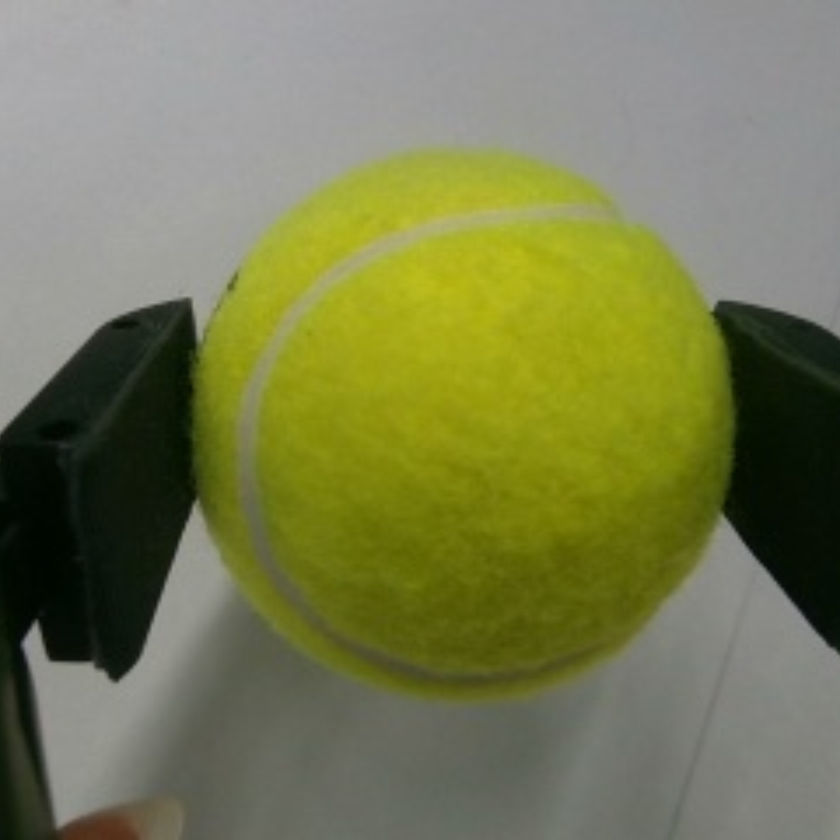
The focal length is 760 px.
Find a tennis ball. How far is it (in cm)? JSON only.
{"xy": [460, 414], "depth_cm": 7.7}
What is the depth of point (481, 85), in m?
0.224
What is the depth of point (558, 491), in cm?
7.9
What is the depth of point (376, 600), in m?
0.083
